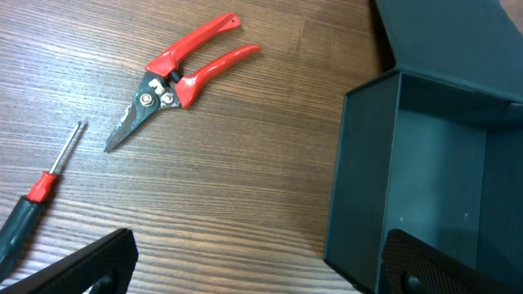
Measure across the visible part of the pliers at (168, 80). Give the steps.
Real span ≈ 5.1 cm
Edges: (152, 59), (188, 106)
Span in pixels = √((188 − 152)² + (106 − 59)²) = 59 px
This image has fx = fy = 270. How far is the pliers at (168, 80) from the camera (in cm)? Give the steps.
Distance from the camera = focal length × real span ÷ span in pixels = 270 × 5.1 ÷ 59 = 23.3 cm
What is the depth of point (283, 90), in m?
0.275
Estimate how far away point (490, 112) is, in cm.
26.8
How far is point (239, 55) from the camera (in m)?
0.251
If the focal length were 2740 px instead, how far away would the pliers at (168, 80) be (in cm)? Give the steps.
Distance from the camera = focal length × real span ÷ span in pixels = 2740 × 5.1 ÷ 59 = 236.8 cm
